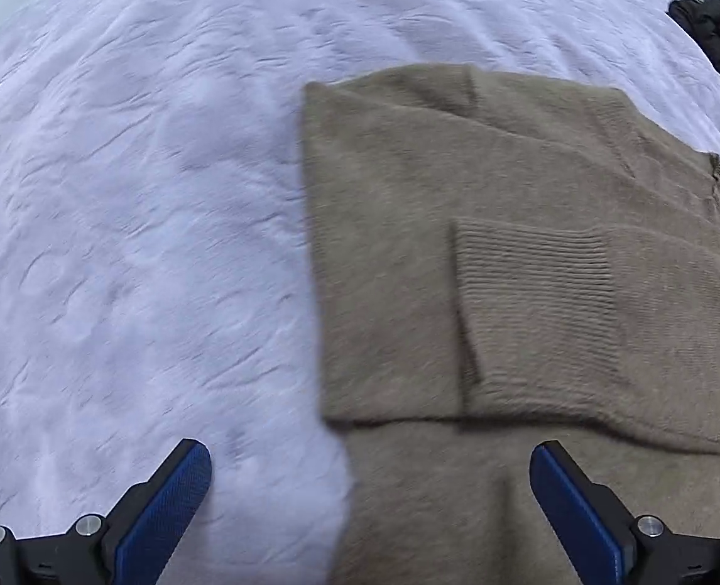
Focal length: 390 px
Order the lavender bed blanket at <114, 216> and the spot at <560, 545> by distance to the camera: which is closest?
[A] the lavender bed blanket at <114, 216>
[B] the spot at <560, 545>
Answer: B
how about the ribbed cuff at <536, 305>, is it farther than 9.8 inches from the camera
[A] Yes
[B] No
Answer: B
Determine whether the spot at <50, 475> is located at a distance greater than 3 inches from the camera.
[A] No
[B] Yes
Answer: B
Which object, the spot at <75, 235> or the spot at <196, 58>, has more distance to the camera?
[A] the spot at <75, 235>
[B] the spot at <196, 58>
Answer: B
From the camera's point of view, is the spot at <295, 459> or the spot at <98, 140> farther away?
[A] the spot at <98, 140>
[B] the spot at <295, 459>
Answer: A
